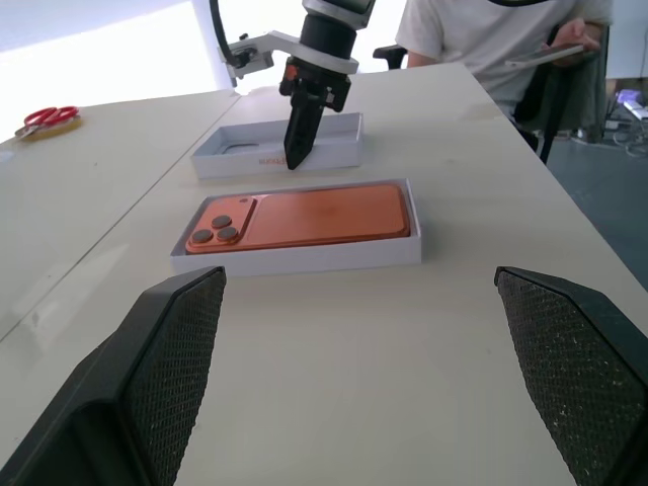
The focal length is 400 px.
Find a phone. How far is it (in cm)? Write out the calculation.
Pixel: (358, 213)
Endpoints: (195, 227), (407, 210)
Size in pixels = sqrt((407 - 195)**2 + (227 - 210)**2) = 213 px
True size ~ 15.5 cm
Depth = focal length * true size / size in pixels = 400 * 15.5 / 213 = 29.1 cm
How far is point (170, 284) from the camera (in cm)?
8.3
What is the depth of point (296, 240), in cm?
26.5
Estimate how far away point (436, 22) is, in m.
0.953
